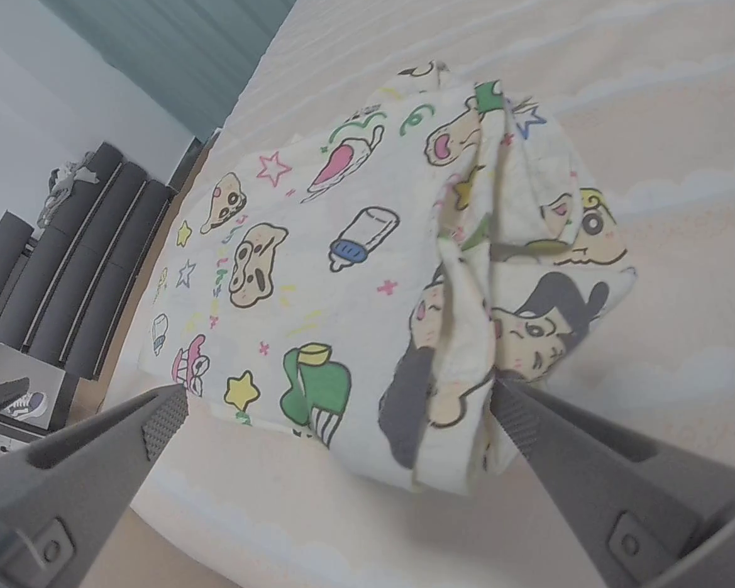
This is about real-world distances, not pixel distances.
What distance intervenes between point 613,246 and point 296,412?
0.146 meters

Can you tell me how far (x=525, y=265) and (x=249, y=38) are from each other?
1891 mm

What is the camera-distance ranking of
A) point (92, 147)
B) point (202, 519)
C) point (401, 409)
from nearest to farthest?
point (401, 409) < point (202, 519) < point (92, 147)

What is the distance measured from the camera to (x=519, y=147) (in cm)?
12.8

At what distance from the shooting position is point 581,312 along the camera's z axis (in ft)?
0.342

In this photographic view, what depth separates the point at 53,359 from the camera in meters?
1.093

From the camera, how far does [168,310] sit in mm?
223

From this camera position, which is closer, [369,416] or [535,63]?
[369,416]

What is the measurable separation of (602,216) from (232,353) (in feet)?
0.616

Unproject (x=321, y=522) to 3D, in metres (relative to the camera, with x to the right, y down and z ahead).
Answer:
(-0.017, 0.100, 0.129)

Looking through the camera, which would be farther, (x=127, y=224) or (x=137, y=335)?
(x=127, y=224)

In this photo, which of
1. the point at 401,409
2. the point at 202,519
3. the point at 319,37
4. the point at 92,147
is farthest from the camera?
the point at 92,147

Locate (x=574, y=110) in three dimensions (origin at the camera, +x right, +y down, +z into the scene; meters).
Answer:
(0.119, -0.095, 0.148)

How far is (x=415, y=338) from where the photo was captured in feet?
0.364

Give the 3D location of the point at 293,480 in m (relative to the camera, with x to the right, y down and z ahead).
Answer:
(-0.032, 0.088, 0.144)

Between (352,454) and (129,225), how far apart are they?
1.894m

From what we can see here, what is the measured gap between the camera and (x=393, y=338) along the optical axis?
117 millimetres

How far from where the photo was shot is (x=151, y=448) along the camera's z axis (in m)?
0.073

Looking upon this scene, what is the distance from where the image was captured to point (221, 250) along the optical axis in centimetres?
19.3

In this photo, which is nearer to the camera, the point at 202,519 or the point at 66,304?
the point at 202,519

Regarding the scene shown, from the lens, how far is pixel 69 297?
1159mm

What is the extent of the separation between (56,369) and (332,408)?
2.173m

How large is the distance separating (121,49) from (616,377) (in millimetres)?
2338
